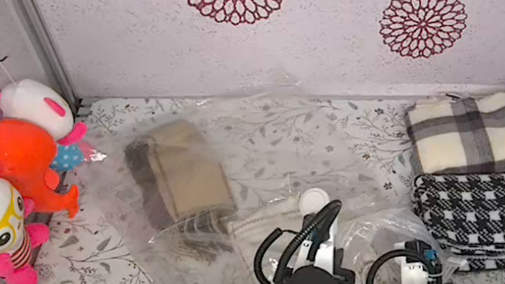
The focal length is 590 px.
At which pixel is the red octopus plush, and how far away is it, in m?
(25, 158), 0.910 m
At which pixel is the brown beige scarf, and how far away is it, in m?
(175, 169), 1.055 m
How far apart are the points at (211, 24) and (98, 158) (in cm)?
33.1
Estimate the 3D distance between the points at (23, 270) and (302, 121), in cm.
57.2
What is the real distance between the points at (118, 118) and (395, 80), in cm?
58.5
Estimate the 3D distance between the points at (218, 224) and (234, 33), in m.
0.389
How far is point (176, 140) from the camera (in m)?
1.078
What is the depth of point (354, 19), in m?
1.136
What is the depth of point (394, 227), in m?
0.817
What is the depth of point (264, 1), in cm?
110.0
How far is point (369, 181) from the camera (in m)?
1.104
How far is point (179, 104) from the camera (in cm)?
123.2
